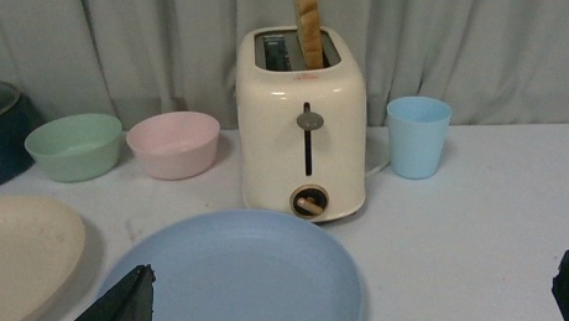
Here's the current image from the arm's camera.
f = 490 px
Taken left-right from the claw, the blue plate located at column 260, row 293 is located 4.0 centimeters left.
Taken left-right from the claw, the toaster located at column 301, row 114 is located 0.3 centimeters left.
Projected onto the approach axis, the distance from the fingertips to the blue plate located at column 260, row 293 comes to 24.6 centimeters.
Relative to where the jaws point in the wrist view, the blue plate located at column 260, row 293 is 25.7 centimeters down.
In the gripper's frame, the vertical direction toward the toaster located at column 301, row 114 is down.
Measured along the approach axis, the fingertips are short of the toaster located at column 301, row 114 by 33.4 centimeters.
